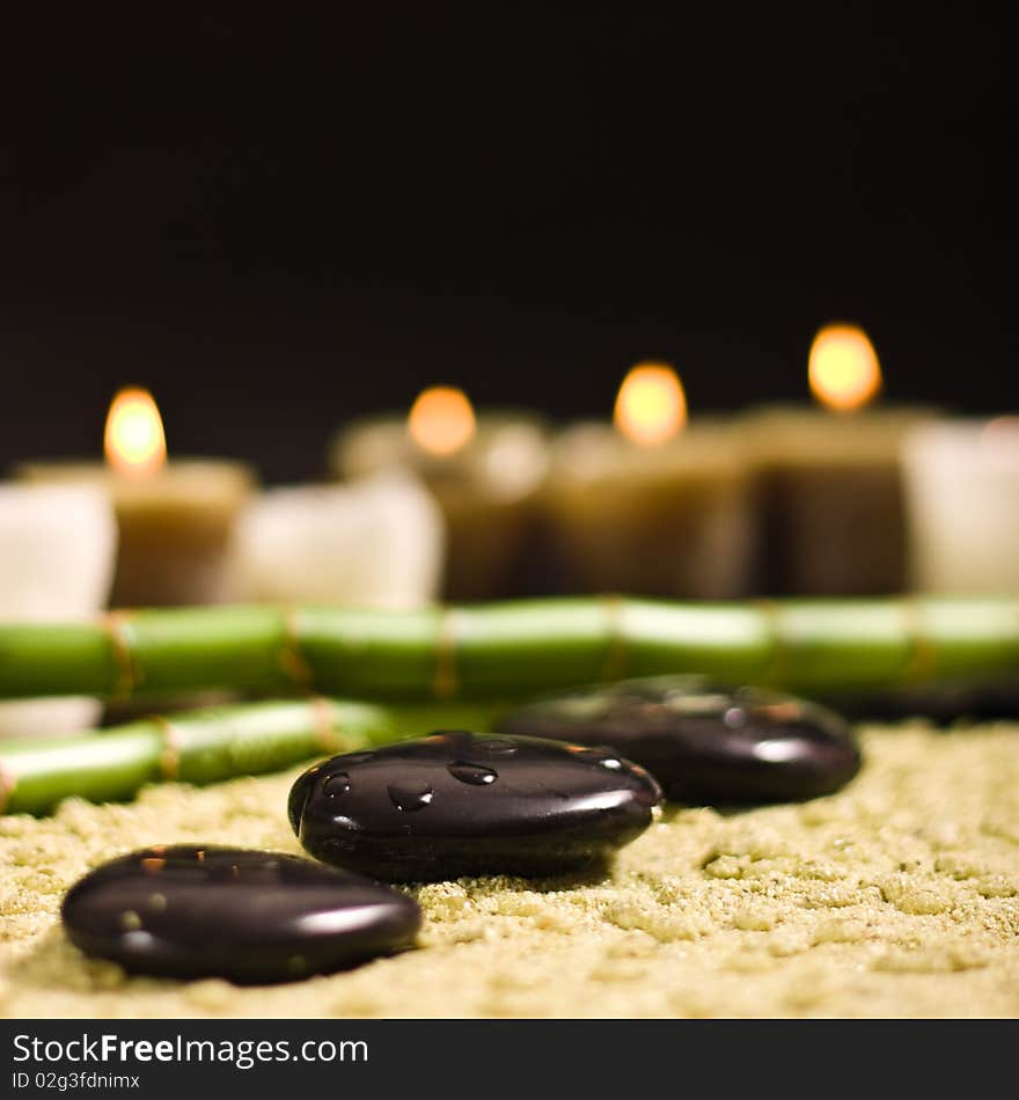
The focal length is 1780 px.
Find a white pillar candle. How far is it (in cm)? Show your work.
Position in the image: (343, 545)
Endpoints: (234, 550), (442, 539)
Size in the image = √((442 − 234)² + (550 − 539)²) = 208 px
True size ≈ 4.6 cm
Depth = focal length × true size / size in the image = 1780 × 4.6 / 208 = 39.4 cm
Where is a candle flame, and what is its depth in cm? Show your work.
Position in the image: (843, 367)
Endpoints: (836, 324), (851, 411)
Size in the image = √((851 − 836)² + (411 − 324)²) = 88 px
True size ≈ 2.1 cm
Depth = focal length × true size / size in the image = 1780 × 2.1 / 88 = 42.5 cm
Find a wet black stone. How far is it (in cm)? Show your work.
Position in the image: (470, 807)
Endpoints: (290, 814), (658, 800)
Size in the image = √((658 − 290)² + (814 − 800)²) = 368 px
True size ≈ 5.7 cm
Depth = focal length × true size / size in the image = 1780 × 5.7 / 368 = 27.6 cm
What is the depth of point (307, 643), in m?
0.347
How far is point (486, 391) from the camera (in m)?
0.521
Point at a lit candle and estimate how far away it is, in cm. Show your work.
Position in the image: (834, 477)
Endpoints: (827, 593), (843, 324)
Size in the image = √((843 − 827)² + (593 − 324)²) = 269 px
True size ≈ 6.1 cm
Depth = focal length × true size / size in the image = 1780 × 6.1 / 269 = 40.4 cm
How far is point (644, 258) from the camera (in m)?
0.517
